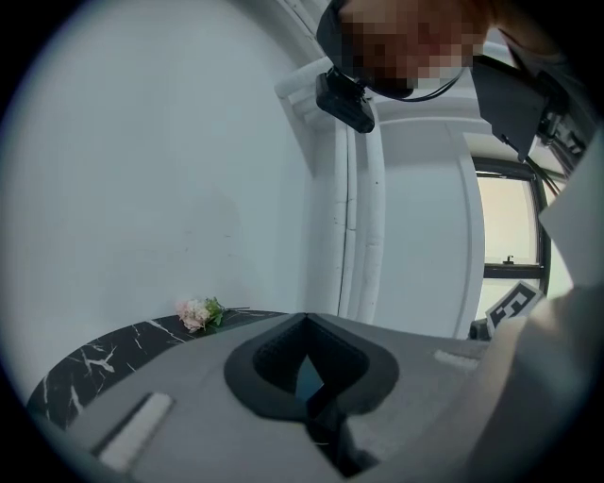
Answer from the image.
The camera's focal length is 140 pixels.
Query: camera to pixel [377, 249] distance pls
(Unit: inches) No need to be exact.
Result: approximately 23 inches
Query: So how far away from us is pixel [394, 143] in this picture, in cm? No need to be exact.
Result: approximately 73 centimetres
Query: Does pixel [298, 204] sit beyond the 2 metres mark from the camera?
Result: no
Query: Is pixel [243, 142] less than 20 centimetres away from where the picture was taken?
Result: no
